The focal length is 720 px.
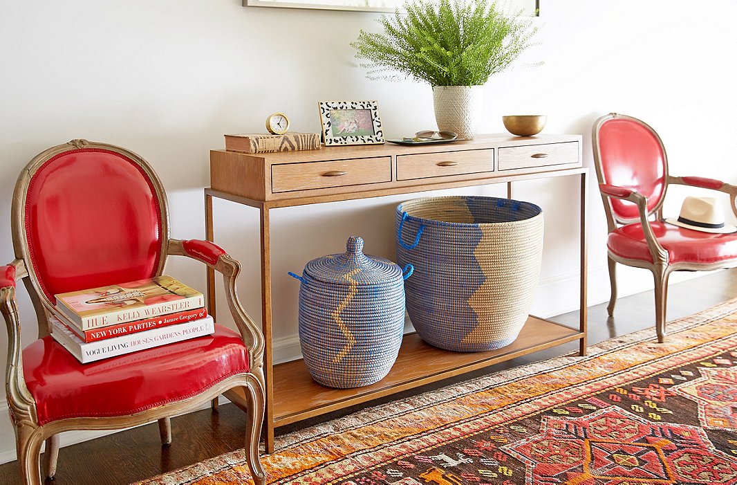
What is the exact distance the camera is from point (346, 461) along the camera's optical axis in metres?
2.13

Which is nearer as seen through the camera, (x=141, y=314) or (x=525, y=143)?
(x=141, y=314)

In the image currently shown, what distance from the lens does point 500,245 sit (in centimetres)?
255

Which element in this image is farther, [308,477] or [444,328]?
[444,328]

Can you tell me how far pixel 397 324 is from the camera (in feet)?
7.89

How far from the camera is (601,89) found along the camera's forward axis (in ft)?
11.5

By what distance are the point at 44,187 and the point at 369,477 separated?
1.21m

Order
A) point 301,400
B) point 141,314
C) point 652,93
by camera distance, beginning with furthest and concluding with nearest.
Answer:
point 652,93 > point 301,400 > point 141,314

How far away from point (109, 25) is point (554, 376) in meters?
1.98

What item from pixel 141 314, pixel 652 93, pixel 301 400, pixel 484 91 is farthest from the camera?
pixel 652 93

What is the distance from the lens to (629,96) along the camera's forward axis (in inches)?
143

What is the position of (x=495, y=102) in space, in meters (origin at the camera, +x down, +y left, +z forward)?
(-0.61, -0.55, 3.12)

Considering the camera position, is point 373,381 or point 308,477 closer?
point 308,477

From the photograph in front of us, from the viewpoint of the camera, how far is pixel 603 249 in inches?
146

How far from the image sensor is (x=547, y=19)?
3230mm

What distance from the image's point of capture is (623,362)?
2.88m

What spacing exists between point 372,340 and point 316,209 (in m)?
0.60

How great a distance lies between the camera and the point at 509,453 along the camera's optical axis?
2160mm

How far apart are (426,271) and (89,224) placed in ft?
3.83

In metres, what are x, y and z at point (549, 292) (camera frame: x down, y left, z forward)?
(0.24, -0.88, 3.49)

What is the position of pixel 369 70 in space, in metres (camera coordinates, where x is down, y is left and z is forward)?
(-0.65, 0.00, 2.73)

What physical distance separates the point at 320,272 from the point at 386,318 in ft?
0.87

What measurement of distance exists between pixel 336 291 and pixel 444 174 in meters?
0.55
